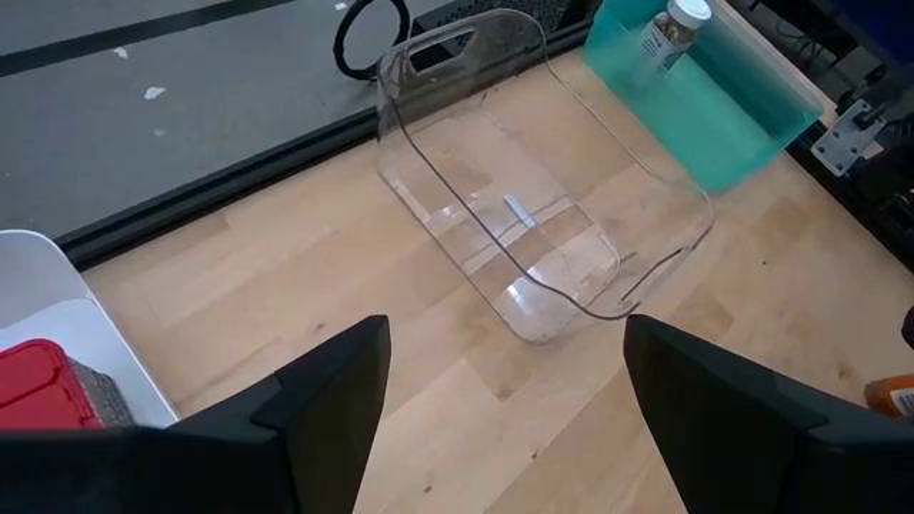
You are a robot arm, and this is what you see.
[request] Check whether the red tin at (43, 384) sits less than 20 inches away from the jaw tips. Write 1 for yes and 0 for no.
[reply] 1
